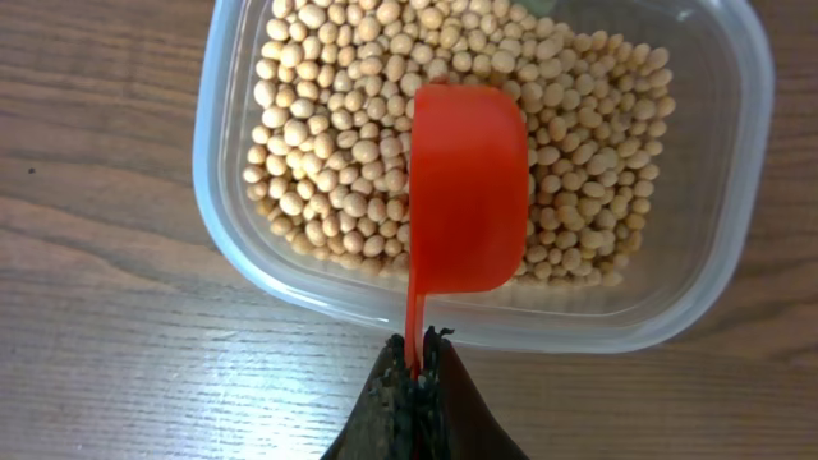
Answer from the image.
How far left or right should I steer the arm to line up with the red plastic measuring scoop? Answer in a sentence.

Taken left-right from the claw, the red plastic measuring scoop is located 1.6 centimeters to the right.

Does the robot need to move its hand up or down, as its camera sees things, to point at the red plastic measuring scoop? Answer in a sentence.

In the gripper's camera frame, the direction toward the red plastic measuring scoop is up.

